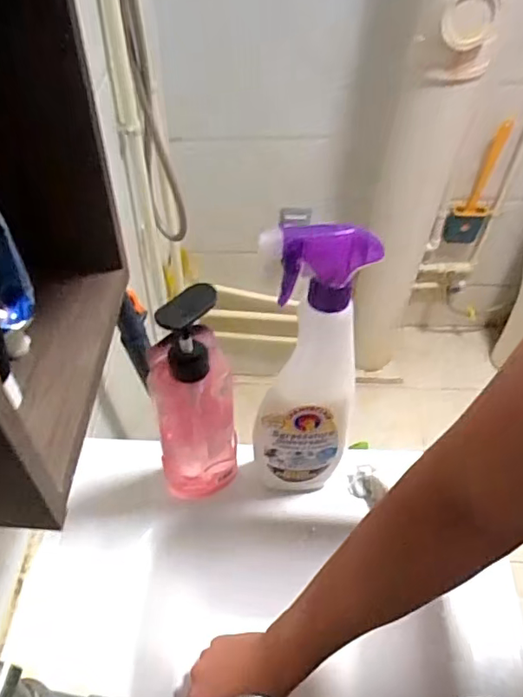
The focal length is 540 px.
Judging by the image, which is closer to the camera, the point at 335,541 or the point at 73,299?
the point at 73,299

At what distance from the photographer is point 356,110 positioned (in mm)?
1410

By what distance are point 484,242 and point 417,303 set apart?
25.4 centimetres

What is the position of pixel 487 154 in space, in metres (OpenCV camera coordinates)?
(0.567, -0.476, 1.578)

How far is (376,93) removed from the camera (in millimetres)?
1384

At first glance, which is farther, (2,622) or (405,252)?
(405,252)

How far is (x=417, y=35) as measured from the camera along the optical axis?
130.2 centimetres

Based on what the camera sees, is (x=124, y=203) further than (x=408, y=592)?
Yes

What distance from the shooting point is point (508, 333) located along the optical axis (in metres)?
1.75

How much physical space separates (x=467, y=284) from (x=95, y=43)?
1.43 meters

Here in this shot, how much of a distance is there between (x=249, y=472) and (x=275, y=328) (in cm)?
110.2

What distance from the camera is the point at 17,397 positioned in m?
0.33

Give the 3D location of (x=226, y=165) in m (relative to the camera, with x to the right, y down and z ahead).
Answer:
(-0.091, -0.424, 1.391)

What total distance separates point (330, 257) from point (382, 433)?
1.22 m

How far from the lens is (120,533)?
0.55 m

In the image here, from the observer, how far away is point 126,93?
88.3cm

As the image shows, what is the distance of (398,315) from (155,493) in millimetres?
1481

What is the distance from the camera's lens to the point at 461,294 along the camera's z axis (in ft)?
6.17

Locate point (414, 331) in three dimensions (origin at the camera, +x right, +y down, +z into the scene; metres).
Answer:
(0.510, -0.038, 1.957)

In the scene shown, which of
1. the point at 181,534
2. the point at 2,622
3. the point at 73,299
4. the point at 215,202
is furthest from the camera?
the point at 215,202

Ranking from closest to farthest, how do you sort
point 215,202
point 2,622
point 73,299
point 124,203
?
point 73,299
point 2,622
point 124,203
point 215,202

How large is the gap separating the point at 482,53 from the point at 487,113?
0.30 meters

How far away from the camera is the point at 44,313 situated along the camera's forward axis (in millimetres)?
387
